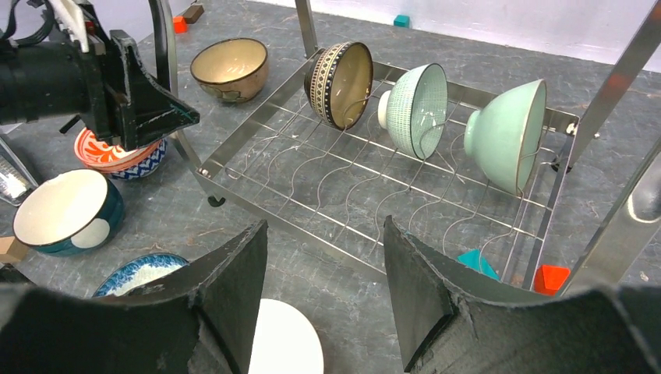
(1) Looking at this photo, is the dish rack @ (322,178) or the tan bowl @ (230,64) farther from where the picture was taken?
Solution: tan bowl
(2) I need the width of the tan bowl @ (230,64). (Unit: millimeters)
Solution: 129
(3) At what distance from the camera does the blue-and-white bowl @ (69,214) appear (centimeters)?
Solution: 41.5
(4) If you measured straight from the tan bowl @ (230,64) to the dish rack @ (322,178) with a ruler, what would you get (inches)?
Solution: 11.8
